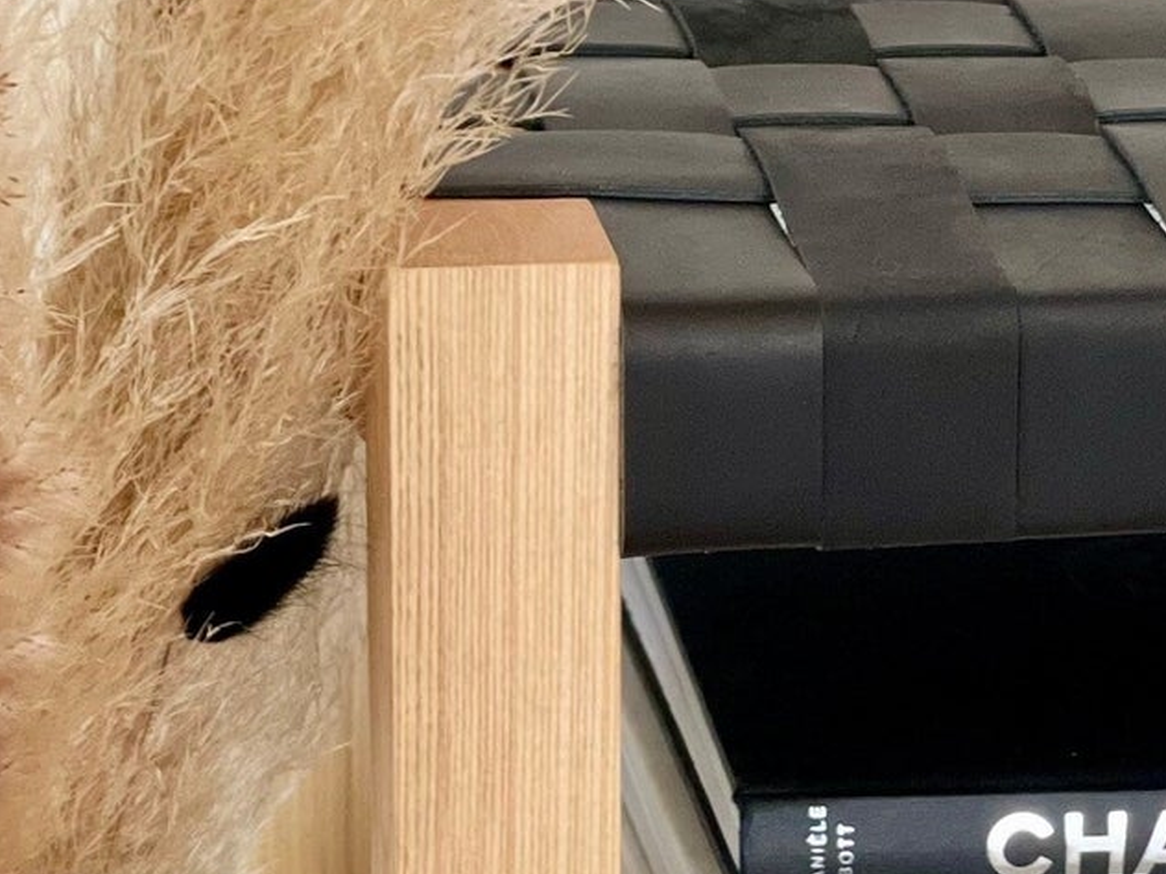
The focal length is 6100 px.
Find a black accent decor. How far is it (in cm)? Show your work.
Pixel: (261, 572)
Endpoints: (185, 633), (340, 506)
Span in the image = √((340 - 185)² + (633 - 506)²) = 200 px
Real span ≈ 3.8 cm
Distance = focal length × real span / span in the image = 6100 × 3.8 / 200 = 115.9 cm
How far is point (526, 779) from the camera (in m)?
1.158
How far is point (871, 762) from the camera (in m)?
1.278
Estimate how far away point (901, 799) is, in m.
1.264
